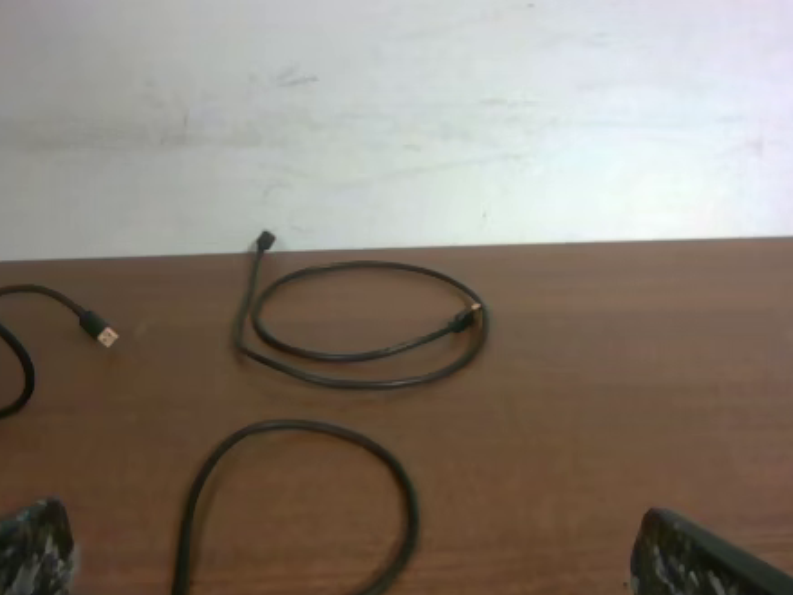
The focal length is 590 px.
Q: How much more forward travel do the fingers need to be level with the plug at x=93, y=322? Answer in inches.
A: approx. 13.7 inches
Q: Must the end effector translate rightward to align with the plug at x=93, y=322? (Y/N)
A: N
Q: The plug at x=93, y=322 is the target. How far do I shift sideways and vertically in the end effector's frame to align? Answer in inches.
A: left by 8.5 inches; down by 5.1 inches
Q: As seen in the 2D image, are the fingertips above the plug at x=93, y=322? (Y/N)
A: N
